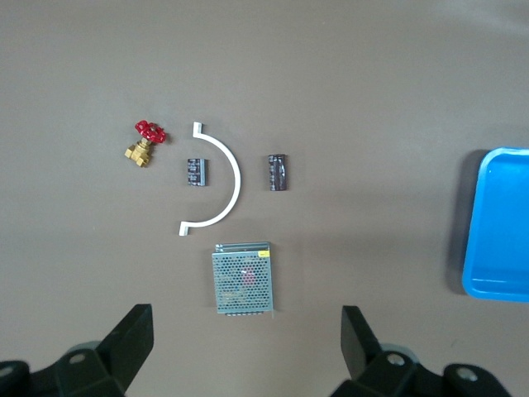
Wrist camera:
What is the forward (approach-axis) distance from the jaw tips to the dark electrolytic capacitor near (276, 160) (cm)?
39.2
Give the lateral move that would center the gripper on the dark electrolytic capacitor near (276, 160). Give it in cm.
2.5 to the right
Using the camera on my hand, how far up or down is the dark electrolytic capacitor near (276, 160) from where I point (cm)?
9.8 up
